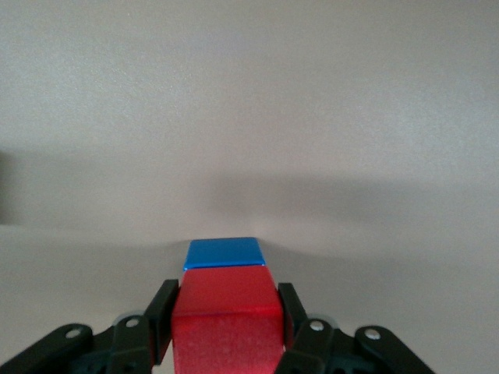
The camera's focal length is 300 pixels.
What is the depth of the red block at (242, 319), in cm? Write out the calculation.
True size ≈ 4.8 cm
Endpoints: (171, 319), (282, 319)
Size in the image = 282 - 171 = 111 px
Depth = focal length * true size / size in the image = 300 * 4.8 / 111 = 13.0 cm
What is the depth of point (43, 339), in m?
0.105
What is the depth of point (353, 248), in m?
0.237
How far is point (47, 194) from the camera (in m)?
0.213
